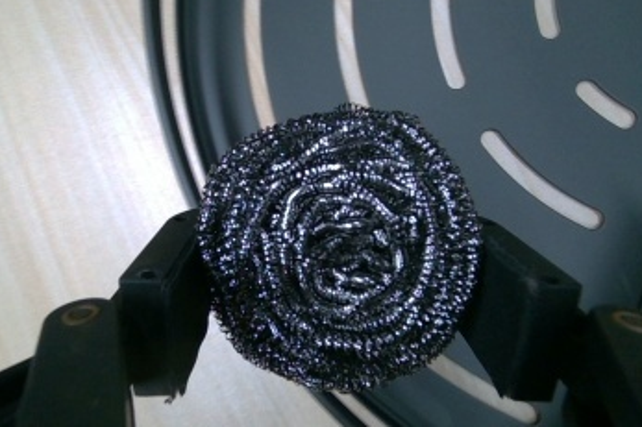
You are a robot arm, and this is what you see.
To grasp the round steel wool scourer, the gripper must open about 0.046 m.
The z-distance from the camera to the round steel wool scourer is 0.064 m.
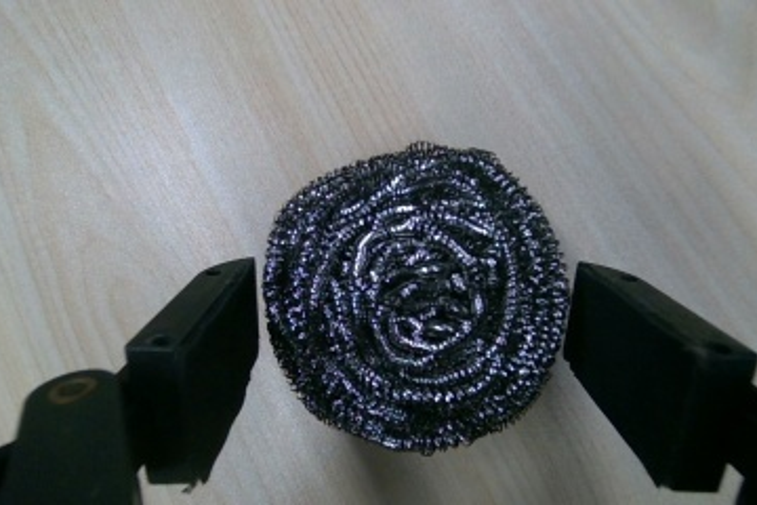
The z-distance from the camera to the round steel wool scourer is 0.078 m.
